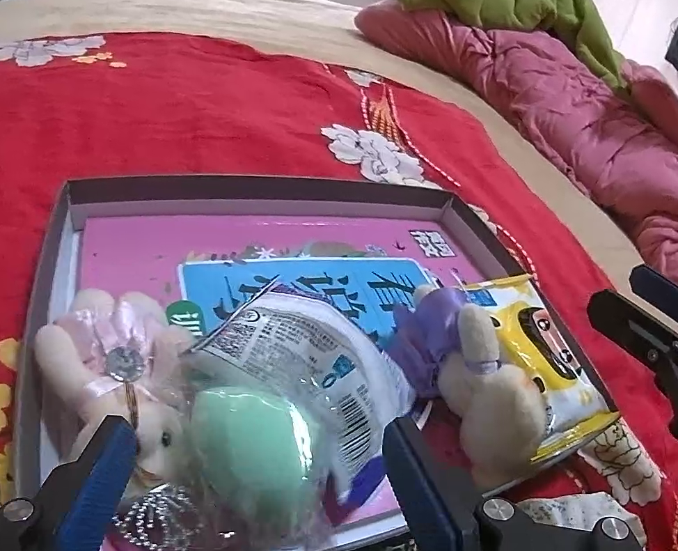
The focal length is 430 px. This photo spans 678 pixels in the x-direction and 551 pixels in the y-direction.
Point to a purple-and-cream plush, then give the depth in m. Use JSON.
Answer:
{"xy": [486, 383], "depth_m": 0.176}

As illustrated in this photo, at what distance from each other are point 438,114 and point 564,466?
19.50 inches

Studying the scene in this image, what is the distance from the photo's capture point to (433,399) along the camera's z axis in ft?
0.705

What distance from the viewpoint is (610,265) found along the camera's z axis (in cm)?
49.9

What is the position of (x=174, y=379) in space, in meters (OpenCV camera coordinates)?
(-0.062, 0.039, 0.150)

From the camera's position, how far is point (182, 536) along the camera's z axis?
0.363 ft

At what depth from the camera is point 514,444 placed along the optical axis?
0.165 meters

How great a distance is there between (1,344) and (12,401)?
33mm

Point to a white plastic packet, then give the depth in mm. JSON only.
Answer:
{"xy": [305, 348], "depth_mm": 159}

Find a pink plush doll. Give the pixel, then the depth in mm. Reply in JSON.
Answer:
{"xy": [111, 348], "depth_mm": 148}

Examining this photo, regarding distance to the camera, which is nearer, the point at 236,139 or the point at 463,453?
the point at 463,453

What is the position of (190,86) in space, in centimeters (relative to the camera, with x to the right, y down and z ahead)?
(-14.6, -20.0, 39.8)

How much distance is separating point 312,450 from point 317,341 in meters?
0.047

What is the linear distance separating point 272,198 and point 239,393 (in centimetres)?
18.6

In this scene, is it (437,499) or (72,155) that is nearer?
(437,499)

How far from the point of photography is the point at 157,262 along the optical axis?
0.232m

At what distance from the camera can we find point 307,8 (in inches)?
45.19

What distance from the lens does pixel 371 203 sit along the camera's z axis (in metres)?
0.331

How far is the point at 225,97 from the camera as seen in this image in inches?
15.83

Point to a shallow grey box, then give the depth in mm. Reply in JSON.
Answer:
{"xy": [250, 188], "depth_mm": 281}

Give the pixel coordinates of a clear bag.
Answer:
[253,449]

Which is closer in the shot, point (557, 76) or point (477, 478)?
point (477, 478)
